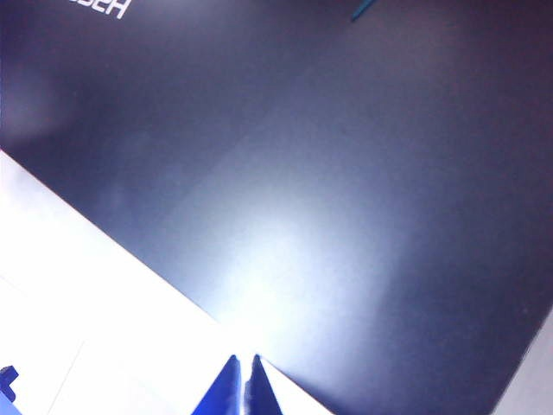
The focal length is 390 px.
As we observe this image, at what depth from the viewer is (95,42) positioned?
16.2 centimetres

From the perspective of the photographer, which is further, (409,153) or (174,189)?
(174,189)

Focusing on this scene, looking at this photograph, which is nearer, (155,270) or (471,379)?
(471,379)

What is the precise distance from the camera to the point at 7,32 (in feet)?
0.617

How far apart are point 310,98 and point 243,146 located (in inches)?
1.00

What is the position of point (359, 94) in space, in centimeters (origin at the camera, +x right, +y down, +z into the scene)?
(2.3, -3.2, 11.3)

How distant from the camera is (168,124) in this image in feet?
0.450

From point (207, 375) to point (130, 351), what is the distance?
4.6 centimetres

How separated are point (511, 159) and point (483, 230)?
19mm

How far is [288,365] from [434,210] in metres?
0.054

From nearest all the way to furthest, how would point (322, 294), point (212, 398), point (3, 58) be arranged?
point (212, 398) → point (322, 294) → point (3, 58)

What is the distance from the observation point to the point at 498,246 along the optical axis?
91mm

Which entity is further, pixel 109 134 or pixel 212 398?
pixel 109 134

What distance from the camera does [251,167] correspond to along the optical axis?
0.121 metres

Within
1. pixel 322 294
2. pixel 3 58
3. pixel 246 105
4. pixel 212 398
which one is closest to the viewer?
pixel 212 398

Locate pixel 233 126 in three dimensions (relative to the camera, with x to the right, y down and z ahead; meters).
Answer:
(-0.015, -0.026, 0.127)

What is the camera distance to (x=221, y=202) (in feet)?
0.399

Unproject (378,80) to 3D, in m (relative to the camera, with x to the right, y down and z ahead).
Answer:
(0.027, -0.036, 0.112)

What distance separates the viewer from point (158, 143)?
0.449 ft

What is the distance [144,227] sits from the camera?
131 mm

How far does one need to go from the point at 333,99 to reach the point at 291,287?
2.19 inches

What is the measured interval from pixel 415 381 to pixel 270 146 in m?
0.074

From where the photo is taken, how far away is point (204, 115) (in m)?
0.132
